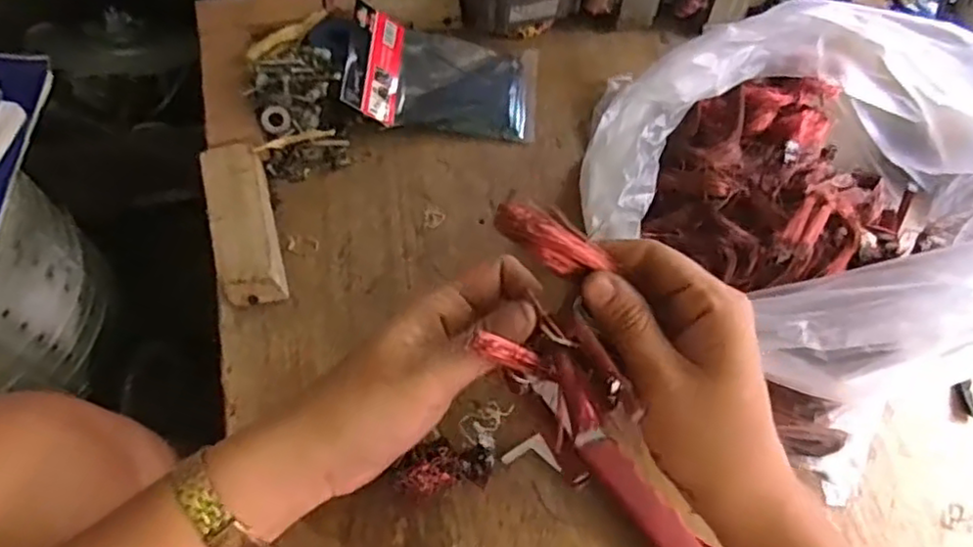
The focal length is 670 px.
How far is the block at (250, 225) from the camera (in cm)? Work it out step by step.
Edge pixels: (224, 145), (256, 305)
Actual span ≈ 12.2 cm
Span in the image = √((256 - 224)² + (305 - 145)²) = 163 px
Distance = focal length × actual span / span in the image = 670 × 12.2 / 163 = 50.1 cm
